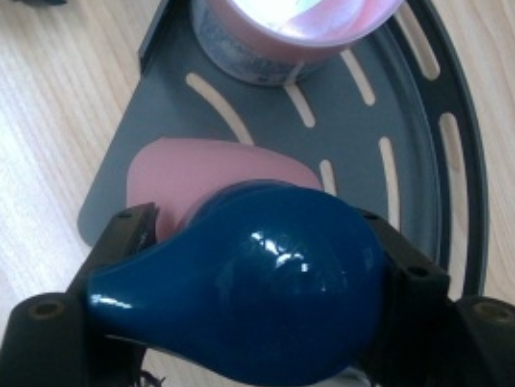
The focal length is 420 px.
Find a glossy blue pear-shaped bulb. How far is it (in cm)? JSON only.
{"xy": [250, 295], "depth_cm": 7.5}
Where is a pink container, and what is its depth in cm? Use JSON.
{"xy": [271, 31], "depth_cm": 17.3}
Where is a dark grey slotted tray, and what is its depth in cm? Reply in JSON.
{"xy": [170, 112], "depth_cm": 23.9}
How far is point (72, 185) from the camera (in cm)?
23.7
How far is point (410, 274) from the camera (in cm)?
7.6
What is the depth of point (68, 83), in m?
0.234
